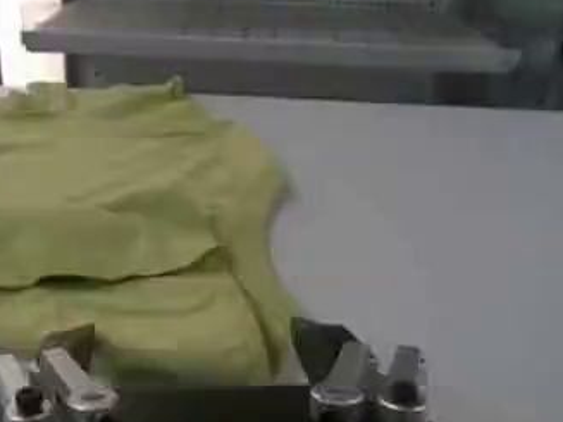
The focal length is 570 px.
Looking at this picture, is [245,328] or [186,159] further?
[186,159]

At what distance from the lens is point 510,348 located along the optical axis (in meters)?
0.26

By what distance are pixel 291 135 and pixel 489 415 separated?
0.28 m

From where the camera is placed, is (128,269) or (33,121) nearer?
(128,269)

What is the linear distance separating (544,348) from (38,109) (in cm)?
40.8

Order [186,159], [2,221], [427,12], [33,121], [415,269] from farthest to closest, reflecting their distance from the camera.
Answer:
[427,12] > [33,121] > [186,159] > [415,269] > [2,221]

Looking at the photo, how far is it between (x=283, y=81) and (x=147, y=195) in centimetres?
112.5

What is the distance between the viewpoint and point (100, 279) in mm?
265

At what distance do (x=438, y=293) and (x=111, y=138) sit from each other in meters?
0.27

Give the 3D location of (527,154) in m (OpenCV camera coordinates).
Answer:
(0.183, -0.043, 0.469)

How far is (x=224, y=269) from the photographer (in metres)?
0.29

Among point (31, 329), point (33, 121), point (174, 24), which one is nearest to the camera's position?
point (31, 329)

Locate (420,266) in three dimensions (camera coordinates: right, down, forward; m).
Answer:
(0.071, 0.029, 0.313)

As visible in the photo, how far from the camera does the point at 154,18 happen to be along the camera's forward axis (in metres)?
1.14

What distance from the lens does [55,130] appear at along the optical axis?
17.14 inches

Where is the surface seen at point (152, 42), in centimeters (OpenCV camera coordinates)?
(-23.5, -30.5, 101.1)

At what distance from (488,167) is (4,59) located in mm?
1549

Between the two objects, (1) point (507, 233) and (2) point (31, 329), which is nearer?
(2) point (31, 329)

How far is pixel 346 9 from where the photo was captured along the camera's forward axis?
1.30m

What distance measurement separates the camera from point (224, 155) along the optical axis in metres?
0.41

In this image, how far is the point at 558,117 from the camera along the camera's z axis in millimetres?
558

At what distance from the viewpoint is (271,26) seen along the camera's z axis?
3.729ft

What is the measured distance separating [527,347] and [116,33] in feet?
3.09
